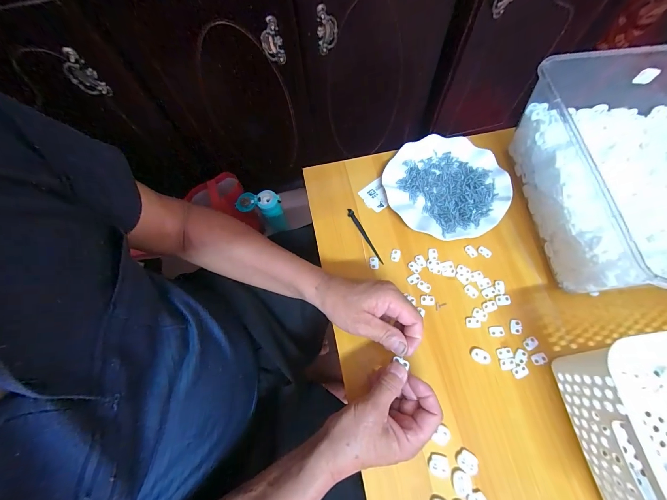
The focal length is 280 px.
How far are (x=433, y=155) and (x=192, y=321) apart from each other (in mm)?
434

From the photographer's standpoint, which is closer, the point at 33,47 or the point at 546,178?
the point at 546,178

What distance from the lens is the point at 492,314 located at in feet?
1.25

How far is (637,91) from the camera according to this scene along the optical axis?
0.41 metres

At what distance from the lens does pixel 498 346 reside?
36.6 cm

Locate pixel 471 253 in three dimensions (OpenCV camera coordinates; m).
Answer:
(0.203, 0.005, 0.414)

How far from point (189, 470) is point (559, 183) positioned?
1.771ft

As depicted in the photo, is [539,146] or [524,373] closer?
[524,373]

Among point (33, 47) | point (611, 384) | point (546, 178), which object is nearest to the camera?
point (611, 384)

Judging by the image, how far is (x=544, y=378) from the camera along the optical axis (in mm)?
347

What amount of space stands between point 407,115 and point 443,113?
0.11m

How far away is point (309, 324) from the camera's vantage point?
1.576ft

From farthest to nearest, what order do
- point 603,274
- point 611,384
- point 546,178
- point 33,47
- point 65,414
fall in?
point 33,47 > point 546,178 > point 603,274 > point 611,384 > point 65,414

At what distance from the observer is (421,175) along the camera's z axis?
458mm

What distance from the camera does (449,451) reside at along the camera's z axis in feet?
1.07

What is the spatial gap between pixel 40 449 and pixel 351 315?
0.791 feet

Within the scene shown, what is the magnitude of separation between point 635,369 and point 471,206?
0.28 m

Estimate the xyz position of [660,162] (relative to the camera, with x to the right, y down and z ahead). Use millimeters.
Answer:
(464, -125, 400)

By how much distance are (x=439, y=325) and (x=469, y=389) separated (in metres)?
0.08

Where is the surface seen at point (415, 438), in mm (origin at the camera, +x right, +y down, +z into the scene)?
(81, 187, 277)

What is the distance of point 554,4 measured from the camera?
24.08 inches

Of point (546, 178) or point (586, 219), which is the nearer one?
point (586, 219)

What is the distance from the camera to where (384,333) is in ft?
1.01
